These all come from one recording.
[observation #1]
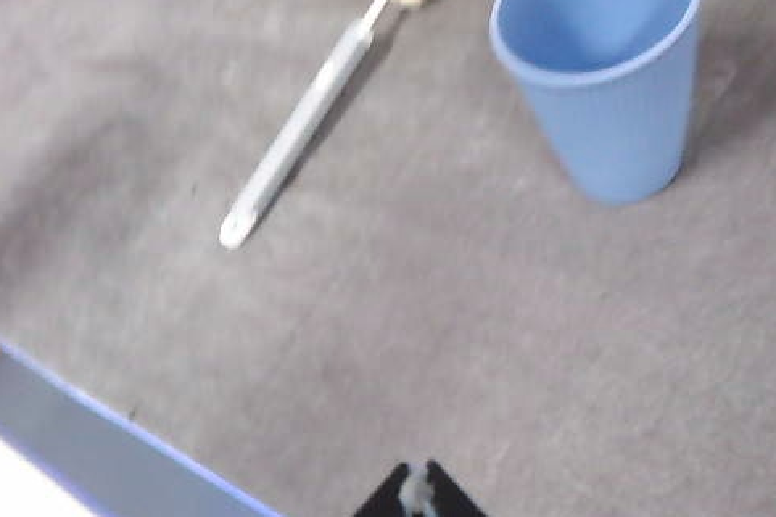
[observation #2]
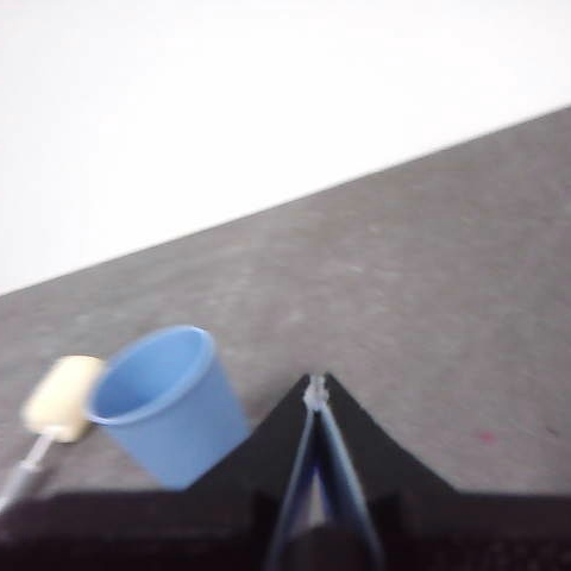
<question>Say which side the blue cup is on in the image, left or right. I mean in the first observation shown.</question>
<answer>right</answer>
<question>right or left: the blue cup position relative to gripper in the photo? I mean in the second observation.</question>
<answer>left</answer>
